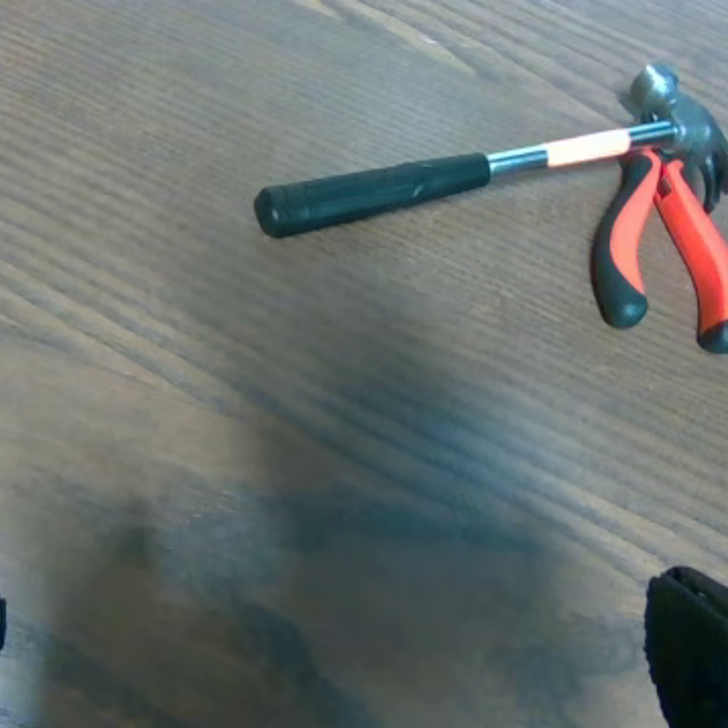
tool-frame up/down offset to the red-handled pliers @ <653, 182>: 2.7 cm up
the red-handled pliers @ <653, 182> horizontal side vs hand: right
